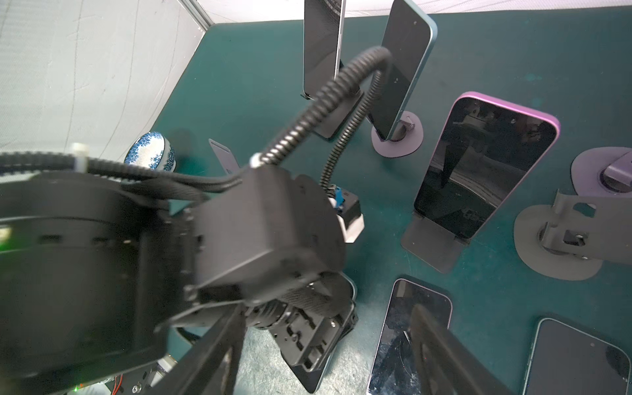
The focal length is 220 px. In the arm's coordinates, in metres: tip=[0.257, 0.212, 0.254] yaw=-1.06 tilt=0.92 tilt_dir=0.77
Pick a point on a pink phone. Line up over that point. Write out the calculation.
Pink phone: pixel (486, 164)
Going straight down, the gripper lands at: (380, 299)
Offset right in the image ≈ 0.113 m
Offset up in the image ≈ 0.103 m
Image right, in the arm's axes = (cos(yaw), sin(yaw)) = (cos(-1.06), sin(-1.06)) = (0.489, -0.872)
Image up, in the arm's axes = (-sin(yaw), cos(yaw)) = (0.872, 0.489)
Move = offset right × image right + offset up × image up = 0.113 × (0.489, -0.872) + 0.103 × (0.872, 0.489) = (0.145, -0.048) m
New position = tip + move = (0.257, 0.212) + (0.145, -0.048) = (0.402, 0.164) m
Length of the move = √(0.145² + (-0.048)²) = 0.153 m
Lined up to begin with (within 0.02 m)? 0.153 ≥ 0.02, so no
